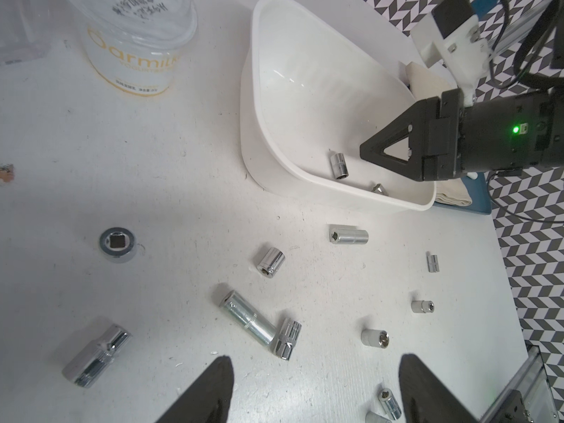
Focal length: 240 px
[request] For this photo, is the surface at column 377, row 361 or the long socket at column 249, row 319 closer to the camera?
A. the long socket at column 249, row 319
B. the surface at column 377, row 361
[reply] A
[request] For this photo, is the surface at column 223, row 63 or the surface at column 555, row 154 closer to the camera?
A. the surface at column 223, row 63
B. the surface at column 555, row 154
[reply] B
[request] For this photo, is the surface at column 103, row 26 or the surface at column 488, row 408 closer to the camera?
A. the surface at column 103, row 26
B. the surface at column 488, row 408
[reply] A
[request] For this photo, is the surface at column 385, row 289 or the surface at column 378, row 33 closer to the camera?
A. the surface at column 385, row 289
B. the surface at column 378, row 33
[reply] A
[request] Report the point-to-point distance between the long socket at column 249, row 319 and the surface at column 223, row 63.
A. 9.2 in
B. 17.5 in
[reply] A
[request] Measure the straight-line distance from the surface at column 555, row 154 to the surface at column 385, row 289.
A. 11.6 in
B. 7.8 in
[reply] B
